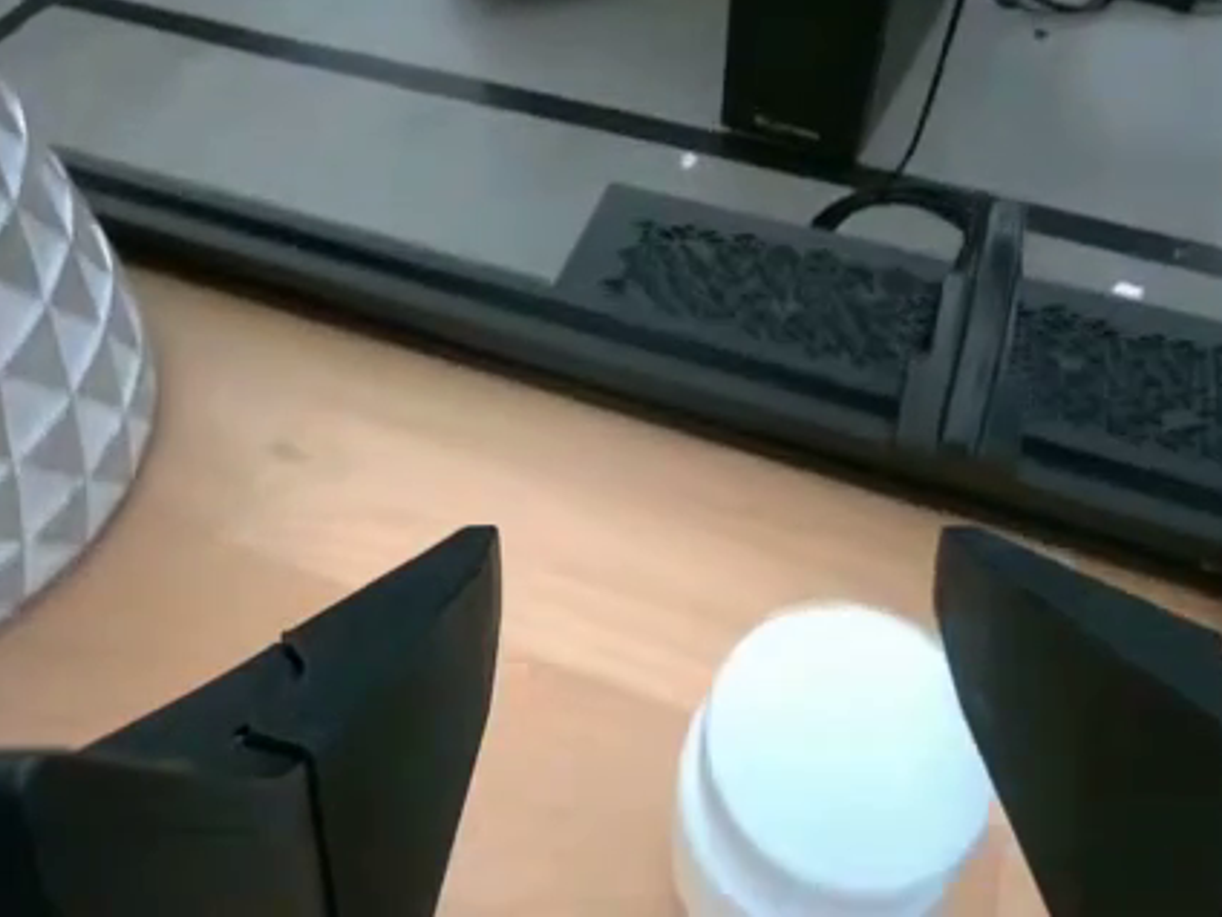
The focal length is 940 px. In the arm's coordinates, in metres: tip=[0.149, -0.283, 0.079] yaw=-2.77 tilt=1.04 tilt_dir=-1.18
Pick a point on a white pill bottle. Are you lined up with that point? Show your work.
White pill bottle: pixel (834, 762)
Spot straight below the gripper: (689, 794)
Offset right in the picture ≈ 0.015 m
Offset up in the picture ≈ -0.017 m (as if seen from straight overhead; perspective puts the point's pixel above the landing spot)
Picture right, in the arm's axes = (cos(yaw), sin(yaw)) = (cos(-2.77), sin(-2.77)) = (-0.932, -0.363)
Picture up, in the arm's axes = (-sin(yaw), cos(yaw)) = (0.363, -0.932)
Move = offset right · picture right + offset up · picture up = 0.015 · (-0.932, -0.363) + (-0.017) · (0.363, -0.932) = (-0.020, 0.010) m
Goal = tip + move = (0.149, -0.283) + (-0.020, 0.010) = (0.129, -0.273) m
Distance to move = √((-0.020)² + 0.010²) = 0.022 m
Lined up (within 0.02 m)? 0.022 ≥ 0.02, so no
